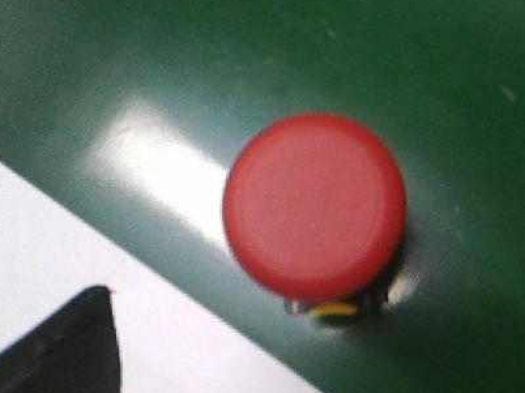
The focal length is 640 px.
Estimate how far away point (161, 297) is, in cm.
27.5
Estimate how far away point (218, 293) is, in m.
0.20
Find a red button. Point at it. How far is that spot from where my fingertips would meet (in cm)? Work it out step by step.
Where the fingertips would meet: at (337, 329), depth ≈ 11.7 cm
Red button: at (315, 197), depth ≈ 13.6 cm
Ahead = object depth - fingertip depth = 13.6 - 11.7 = 1.9 cm
Right of the fingertips ≈ -0.4 cm
Down from the fingertips ≈ -2.3 cm
Straight-line distance = √(ahead² + right² + down²) = √(1.9² + (-0.4)² + (-2.3)²) = 3.0 cm
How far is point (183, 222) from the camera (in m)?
0.21
